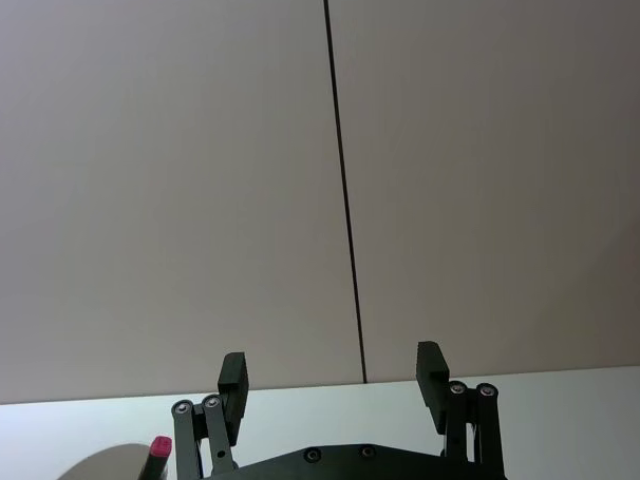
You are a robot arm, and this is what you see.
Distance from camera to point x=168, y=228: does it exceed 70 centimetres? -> no
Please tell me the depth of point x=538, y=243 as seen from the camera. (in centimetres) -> Roughly 46.4 centimetres.
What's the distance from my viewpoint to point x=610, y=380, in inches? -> 18.5 inches.
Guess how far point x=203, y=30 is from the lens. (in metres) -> Approximately 0.400 metres.
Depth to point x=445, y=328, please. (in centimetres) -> It's roughly 50.9 centimetres from the lens.
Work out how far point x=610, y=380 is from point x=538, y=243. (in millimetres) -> Just about 179 millimetres.
